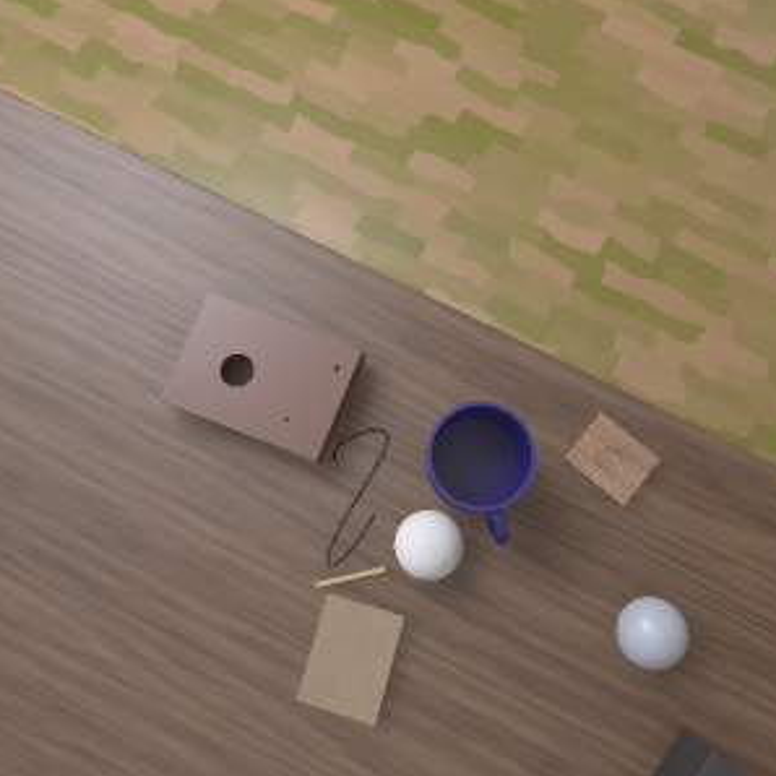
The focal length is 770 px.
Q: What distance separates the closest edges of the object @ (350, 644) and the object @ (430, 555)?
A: ~0.037 metres
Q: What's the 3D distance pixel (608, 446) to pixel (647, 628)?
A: ~0.154 metres
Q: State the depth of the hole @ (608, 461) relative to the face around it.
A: ~0.005 metres
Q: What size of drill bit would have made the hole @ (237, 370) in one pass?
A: ~0.029 metres
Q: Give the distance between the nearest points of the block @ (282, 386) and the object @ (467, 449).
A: ~0.082 metres
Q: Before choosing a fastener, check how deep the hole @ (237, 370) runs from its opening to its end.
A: ~0.032 metres
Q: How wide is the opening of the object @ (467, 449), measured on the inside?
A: ~0.077 metres
